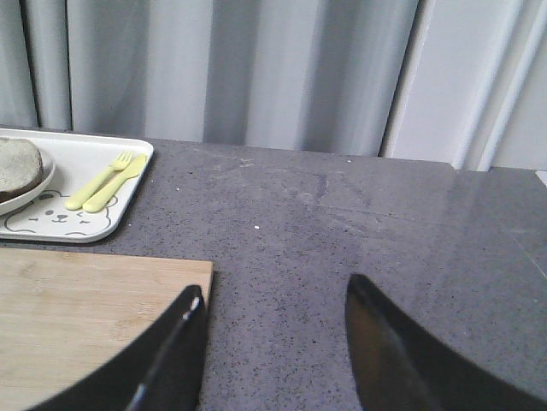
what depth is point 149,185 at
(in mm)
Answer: The depth is 592mm.
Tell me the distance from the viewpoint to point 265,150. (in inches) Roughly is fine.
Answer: 29in.
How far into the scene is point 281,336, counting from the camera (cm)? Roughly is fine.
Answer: 39cm or so.
